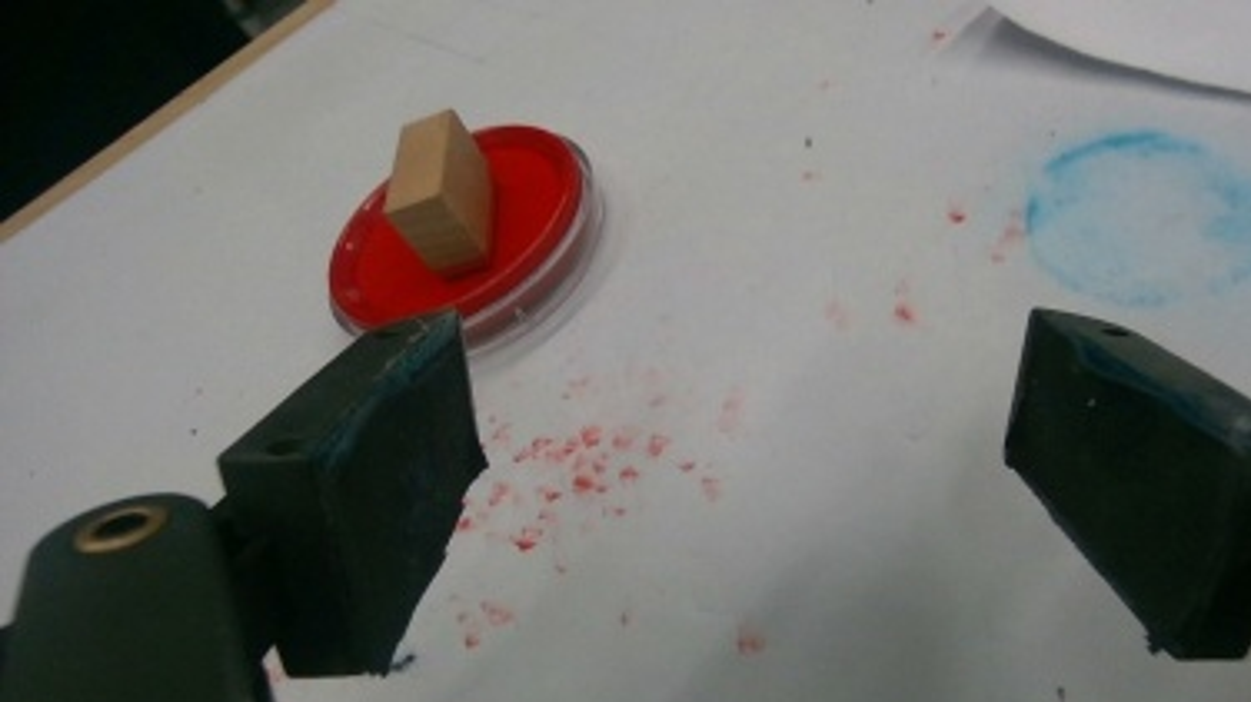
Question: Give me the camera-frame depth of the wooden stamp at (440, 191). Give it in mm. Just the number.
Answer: 164

